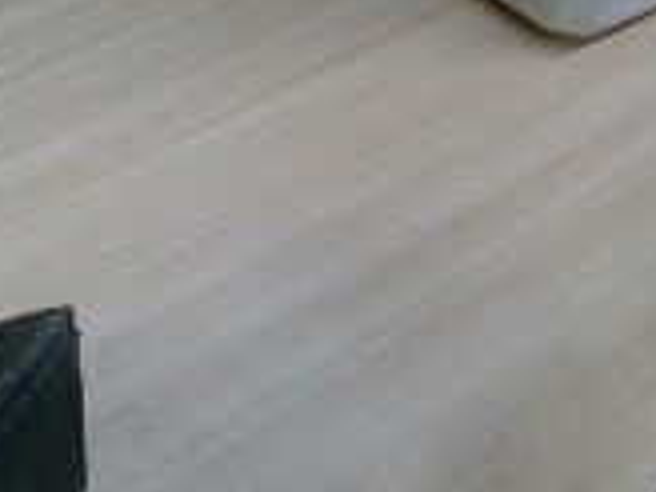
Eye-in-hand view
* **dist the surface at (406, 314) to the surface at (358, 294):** 9 mm
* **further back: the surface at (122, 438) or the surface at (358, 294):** the surface at (358, 294)
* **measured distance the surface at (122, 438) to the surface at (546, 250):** 86 mm
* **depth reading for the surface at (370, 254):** 161 mm
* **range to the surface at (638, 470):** 143 mm
